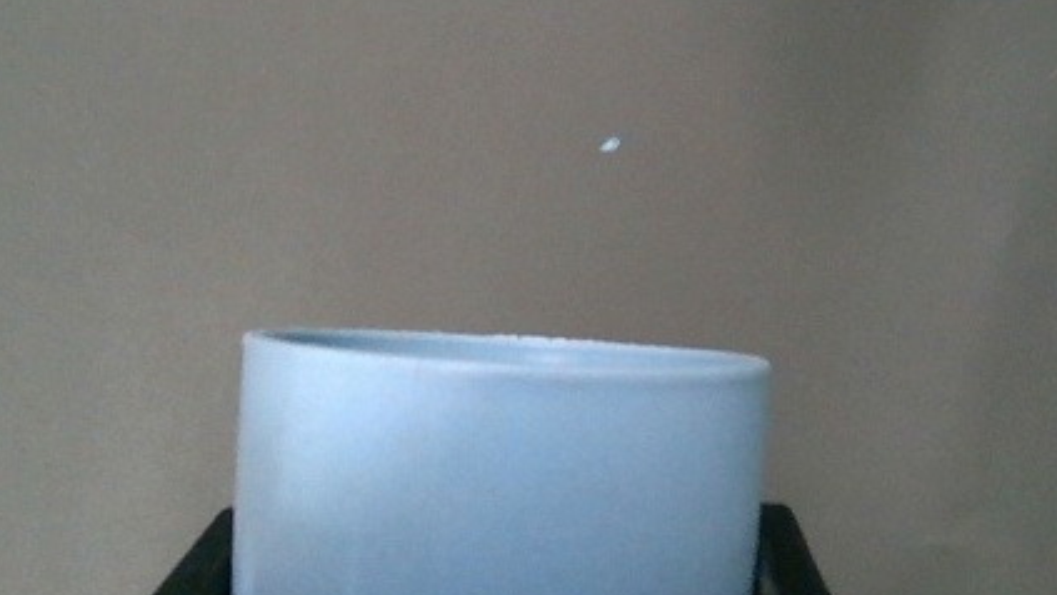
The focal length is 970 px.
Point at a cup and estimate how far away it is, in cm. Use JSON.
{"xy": [501, 528], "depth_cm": 11.6}
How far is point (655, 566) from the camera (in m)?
0.121
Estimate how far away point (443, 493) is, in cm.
11.6
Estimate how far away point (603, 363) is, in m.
0.182
